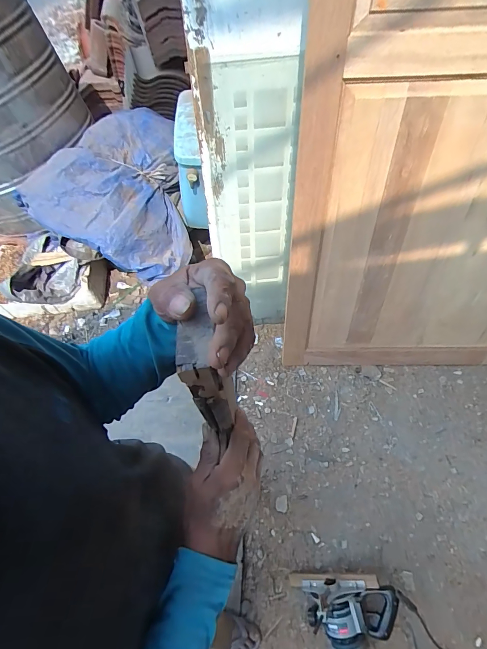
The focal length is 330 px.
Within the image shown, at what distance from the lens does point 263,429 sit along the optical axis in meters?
1.438

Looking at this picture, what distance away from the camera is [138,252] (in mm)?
1365

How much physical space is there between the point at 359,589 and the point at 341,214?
46.77 inches

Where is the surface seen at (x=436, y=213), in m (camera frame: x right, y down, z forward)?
(0.618, -0.355, 1.063)

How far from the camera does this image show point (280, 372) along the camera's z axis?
1543mm

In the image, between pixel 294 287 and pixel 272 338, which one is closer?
pixel 294 287

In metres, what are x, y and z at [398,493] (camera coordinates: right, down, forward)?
(0.604, 0.657, 1.294)

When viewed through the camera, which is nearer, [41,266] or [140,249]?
[140,249]

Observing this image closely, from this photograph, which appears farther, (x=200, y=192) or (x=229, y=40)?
(x=200, y=192)

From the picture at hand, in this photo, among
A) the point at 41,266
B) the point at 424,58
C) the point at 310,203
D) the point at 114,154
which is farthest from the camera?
the point at 41,266

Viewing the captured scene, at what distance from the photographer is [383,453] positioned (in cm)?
138.1

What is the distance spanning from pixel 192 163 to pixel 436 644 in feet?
5.938

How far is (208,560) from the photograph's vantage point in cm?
34.0

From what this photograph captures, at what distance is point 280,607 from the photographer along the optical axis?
3.786 feet

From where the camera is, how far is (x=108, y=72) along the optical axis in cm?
218.4

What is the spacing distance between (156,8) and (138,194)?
1.007 m

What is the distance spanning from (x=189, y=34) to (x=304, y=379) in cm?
128.0

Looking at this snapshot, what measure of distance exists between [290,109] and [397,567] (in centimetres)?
159.3

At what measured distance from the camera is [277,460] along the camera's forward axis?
138.1 cm

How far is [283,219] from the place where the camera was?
4.110 feet

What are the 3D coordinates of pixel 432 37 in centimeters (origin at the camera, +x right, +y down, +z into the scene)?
(45.2, -68.6, 79.4)

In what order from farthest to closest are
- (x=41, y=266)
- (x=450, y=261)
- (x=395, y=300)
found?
(x=41, y=266)
(x=395, y=300)
(x=450, y=261)

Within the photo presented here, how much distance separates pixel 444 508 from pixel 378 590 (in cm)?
43.5
